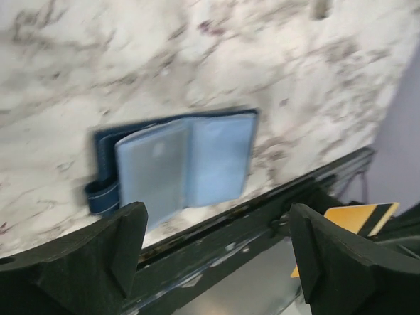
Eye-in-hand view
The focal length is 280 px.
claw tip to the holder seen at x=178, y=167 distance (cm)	10.6
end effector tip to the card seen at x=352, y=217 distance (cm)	9.0
